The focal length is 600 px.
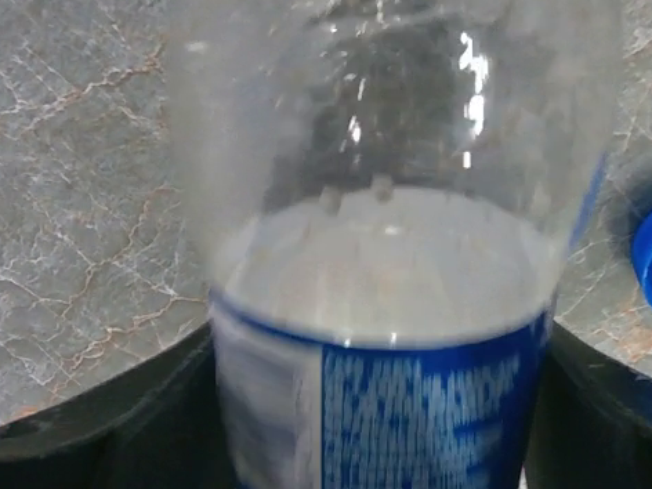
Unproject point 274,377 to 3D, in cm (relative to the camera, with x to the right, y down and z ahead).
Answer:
(-0.7, 2.0, 8.9)

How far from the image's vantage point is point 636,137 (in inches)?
4.72

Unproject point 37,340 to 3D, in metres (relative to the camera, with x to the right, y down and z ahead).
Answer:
(-0.084, 0.028, 0.185)

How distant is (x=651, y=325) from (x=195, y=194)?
118 mm

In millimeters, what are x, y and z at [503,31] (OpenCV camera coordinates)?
(34, -41, 112)

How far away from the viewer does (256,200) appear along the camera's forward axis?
0.463ft

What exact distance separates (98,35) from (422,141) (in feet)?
0.238

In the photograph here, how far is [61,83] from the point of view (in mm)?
139

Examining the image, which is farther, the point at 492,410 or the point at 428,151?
the point at 428,151

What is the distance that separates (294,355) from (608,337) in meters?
0.099

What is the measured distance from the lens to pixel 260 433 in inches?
3.76

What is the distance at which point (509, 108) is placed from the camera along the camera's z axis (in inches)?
4.69

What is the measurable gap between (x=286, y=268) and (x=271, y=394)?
0.062 ft

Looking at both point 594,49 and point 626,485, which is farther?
point 594,49

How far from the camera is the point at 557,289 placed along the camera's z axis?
14.0 centimetres

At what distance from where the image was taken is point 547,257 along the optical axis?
135mm

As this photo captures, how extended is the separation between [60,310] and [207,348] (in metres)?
0.084

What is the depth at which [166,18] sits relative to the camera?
0.416 feet

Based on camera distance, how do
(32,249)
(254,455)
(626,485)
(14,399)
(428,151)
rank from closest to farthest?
(626,485) → (254,455) → (428,151) → (32,249) → (14,399)

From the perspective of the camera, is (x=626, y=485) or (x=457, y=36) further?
(x=457, y=36)

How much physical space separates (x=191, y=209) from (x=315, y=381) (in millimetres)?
77

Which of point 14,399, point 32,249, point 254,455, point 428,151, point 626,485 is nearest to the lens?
point 626,485

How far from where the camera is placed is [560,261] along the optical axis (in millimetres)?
137
